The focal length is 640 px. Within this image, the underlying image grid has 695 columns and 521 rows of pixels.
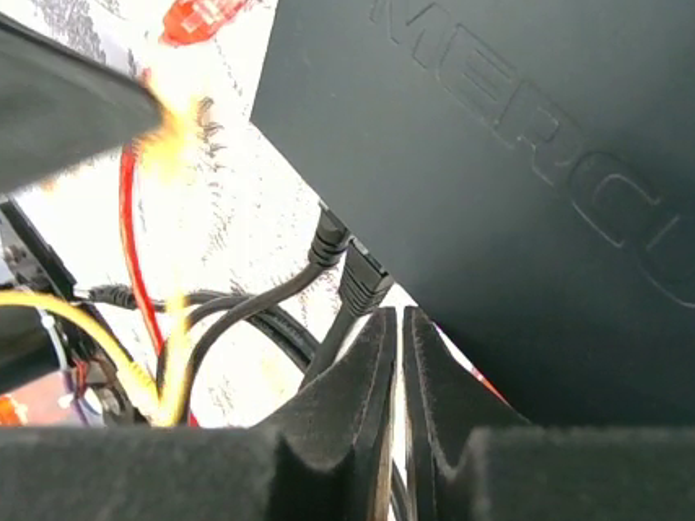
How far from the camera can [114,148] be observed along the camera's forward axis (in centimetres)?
20.9

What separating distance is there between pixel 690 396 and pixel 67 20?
0.924 ft

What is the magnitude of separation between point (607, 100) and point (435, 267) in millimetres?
50

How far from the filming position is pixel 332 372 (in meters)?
0.103

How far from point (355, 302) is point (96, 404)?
0.337m

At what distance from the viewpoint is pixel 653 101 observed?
0.272 feet

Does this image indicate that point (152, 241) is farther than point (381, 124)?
Yes

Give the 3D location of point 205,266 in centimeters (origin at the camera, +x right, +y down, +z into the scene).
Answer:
(-5.7, 0.2, 26.6)

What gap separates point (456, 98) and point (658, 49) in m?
0.036

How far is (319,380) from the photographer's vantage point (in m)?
0.100

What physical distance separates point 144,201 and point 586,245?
0.755 ft

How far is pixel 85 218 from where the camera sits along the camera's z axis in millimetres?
359

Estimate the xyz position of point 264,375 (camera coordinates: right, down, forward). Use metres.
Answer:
(-0.033, 0.046, 0.263)

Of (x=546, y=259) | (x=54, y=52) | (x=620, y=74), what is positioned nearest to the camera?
(x=620, y=74)

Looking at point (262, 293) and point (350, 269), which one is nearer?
point (350, 269)

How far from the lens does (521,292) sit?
11.3 centimetres

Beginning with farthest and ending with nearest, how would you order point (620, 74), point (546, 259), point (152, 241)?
point (152, 241) → point (546, 259) → point (620, 74)

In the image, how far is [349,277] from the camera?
17.7 cm

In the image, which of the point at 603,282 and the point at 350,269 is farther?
the point at 350,269

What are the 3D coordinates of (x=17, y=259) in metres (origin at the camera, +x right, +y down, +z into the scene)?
(-0.229, -0.001, 0.466)

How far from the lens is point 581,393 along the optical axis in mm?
111

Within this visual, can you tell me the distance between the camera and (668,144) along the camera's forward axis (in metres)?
0.084

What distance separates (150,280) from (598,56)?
0.882 ft
